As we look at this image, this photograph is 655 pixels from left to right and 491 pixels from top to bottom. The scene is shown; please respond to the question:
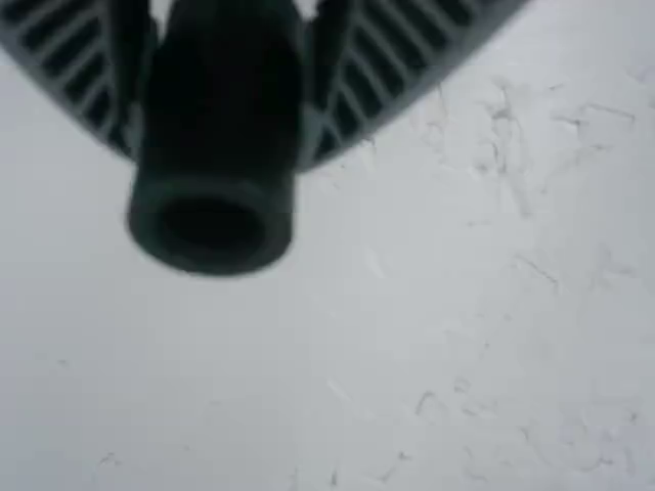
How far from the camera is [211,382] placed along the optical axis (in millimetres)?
234

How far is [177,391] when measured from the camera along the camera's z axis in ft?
0.768

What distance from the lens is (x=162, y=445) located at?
23.3cm

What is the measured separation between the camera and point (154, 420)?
0.234 meters

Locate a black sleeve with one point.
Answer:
[210, 220]

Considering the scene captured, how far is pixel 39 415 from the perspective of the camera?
9.23 inches

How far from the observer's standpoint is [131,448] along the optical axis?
233 mm

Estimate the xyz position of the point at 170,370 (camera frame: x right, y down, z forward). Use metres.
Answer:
(-0.076, 0.067, 0.235)

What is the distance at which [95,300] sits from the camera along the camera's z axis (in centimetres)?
23.7

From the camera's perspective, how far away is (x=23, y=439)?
0.768 feet
